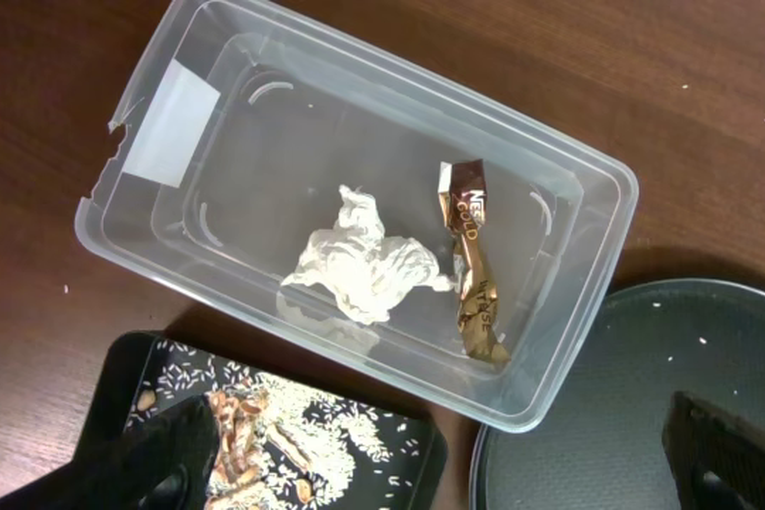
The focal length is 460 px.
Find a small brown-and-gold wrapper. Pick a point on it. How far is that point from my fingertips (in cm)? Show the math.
Where the fingertips would meet: pixel (440, 419), depth ≈ 9.5 cm
Small brown-and-gold wrapper: pixel (461, 191), depth ≈ 34.8 cm
Ahead = object depth − fingertip depth = 34.8 − 9.5 = 25.3 cm
Right of the fingertips ≈ 1.3 cm
Down from the fingertips ≈ -8.2 cm
Distance = √(ahead² + right² + down²) = √(25.3² + 1.3² + (-8.2)²) = 26.6 cm
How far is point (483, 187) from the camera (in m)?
0.355
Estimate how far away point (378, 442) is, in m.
0.388
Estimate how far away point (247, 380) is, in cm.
38.1
